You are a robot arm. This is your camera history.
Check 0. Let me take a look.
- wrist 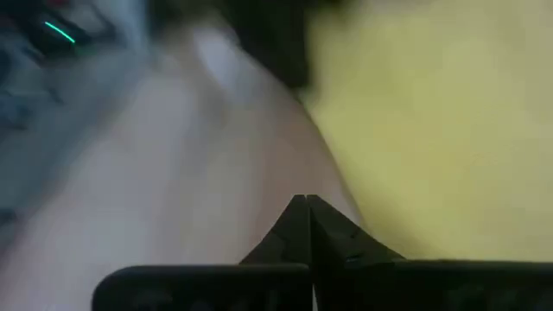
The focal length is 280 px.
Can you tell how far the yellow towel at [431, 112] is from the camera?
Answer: 17.9 centimeters
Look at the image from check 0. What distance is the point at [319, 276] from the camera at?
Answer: 8.2 centimeters
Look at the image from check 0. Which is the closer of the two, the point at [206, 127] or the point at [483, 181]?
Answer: the point at [483, 181]
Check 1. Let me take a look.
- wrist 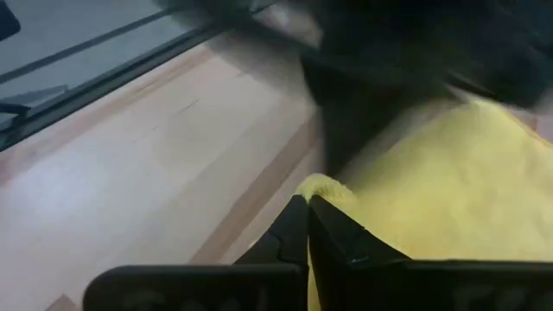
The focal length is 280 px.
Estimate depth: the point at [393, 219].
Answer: 15.5 centimeters
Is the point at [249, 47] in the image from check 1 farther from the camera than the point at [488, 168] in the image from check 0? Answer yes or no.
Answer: yes
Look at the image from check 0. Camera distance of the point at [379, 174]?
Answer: 15.8 centimeters
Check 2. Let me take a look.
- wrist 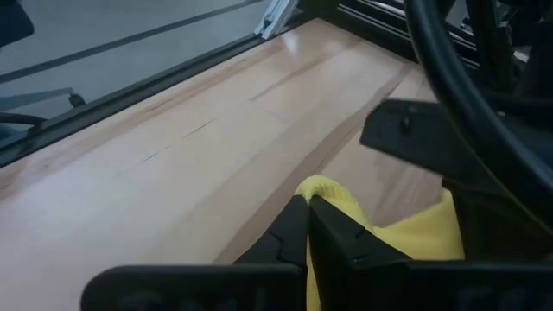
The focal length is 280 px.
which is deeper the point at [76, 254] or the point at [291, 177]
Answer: the point at [291, 177]
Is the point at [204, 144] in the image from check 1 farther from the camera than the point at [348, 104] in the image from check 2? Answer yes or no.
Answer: no
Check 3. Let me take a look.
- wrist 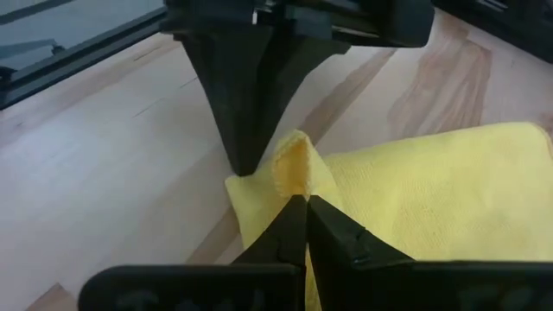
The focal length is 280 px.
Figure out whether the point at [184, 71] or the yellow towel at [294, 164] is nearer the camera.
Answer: the yellow towel at [294, 164]
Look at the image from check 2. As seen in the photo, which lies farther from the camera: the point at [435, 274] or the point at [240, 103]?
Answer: the point at [240, 103]
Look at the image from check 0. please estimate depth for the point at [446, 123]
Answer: 17.0 centimeters
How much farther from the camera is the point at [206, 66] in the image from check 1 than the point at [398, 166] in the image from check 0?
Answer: 7.5 centimeters
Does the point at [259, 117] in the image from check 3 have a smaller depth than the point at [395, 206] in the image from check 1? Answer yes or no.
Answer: yes
